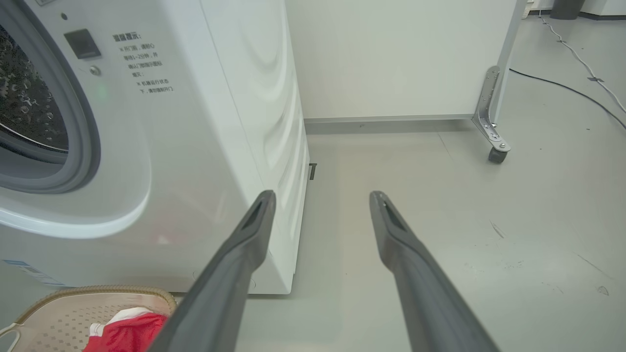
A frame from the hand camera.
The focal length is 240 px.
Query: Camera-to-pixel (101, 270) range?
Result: 0.417 m
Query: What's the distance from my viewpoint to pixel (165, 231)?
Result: 0.316 m
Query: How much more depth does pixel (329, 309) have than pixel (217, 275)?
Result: 0.375 m
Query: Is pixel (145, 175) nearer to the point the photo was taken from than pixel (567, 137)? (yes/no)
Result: Yes
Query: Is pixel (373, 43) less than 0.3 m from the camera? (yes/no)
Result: No
